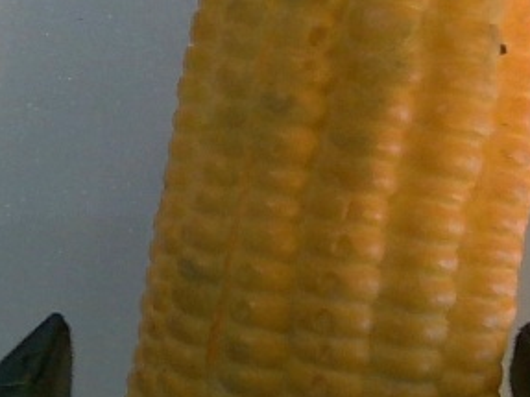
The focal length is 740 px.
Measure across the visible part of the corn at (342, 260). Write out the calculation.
Actual span ≈ 4.4 cm
Opposite edges: (156, 229), (516, 290)
Span in the image = √((516 − 156)² + (290 − 229)²) = 365 px
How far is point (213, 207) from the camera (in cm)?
8.6
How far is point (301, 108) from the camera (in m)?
0.08
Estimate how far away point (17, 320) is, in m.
0.13
